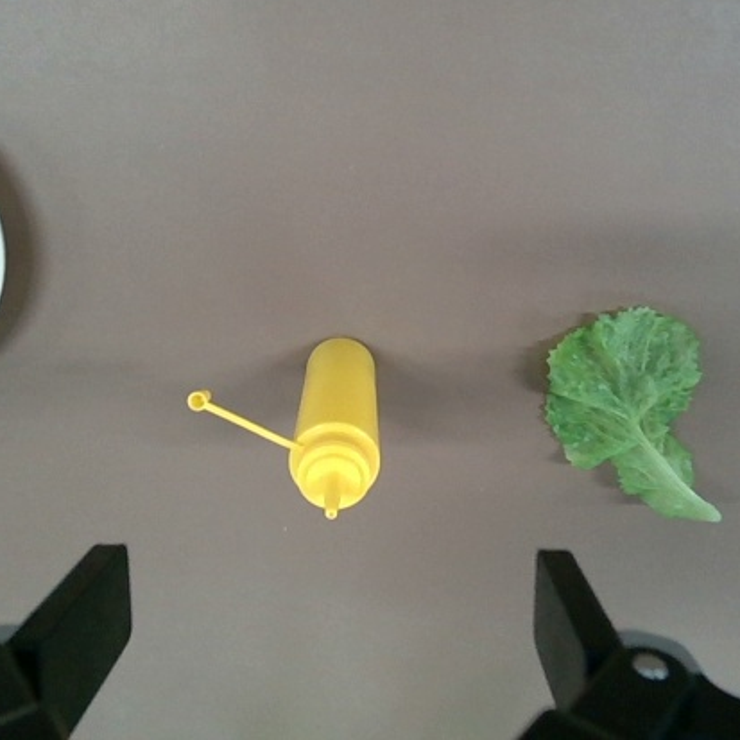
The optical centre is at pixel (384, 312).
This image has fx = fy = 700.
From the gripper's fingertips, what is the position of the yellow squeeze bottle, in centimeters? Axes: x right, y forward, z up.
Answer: (-1.4, 18.3, -1.1)
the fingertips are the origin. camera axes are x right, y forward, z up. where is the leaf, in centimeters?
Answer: (17.6, 31.2, 1.8)
